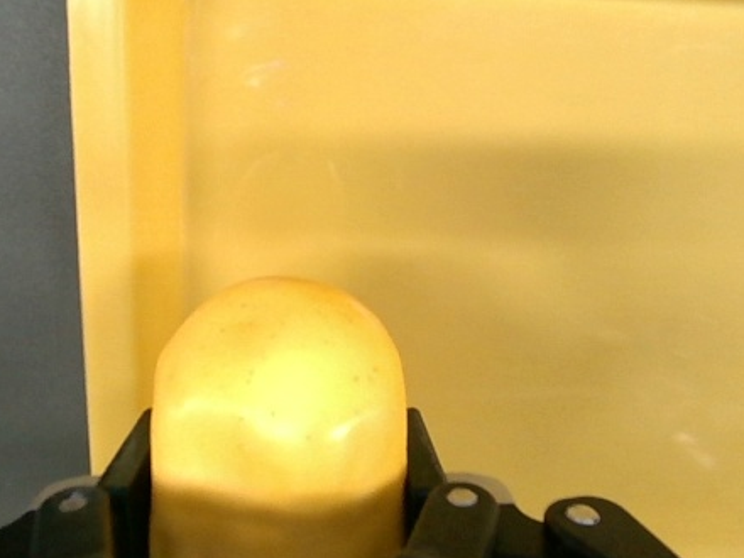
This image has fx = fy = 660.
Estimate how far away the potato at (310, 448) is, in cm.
13.3
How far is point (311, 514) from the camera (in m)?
0.12
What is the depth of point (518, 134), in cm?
20.2
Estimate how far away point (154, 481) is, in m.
0.13
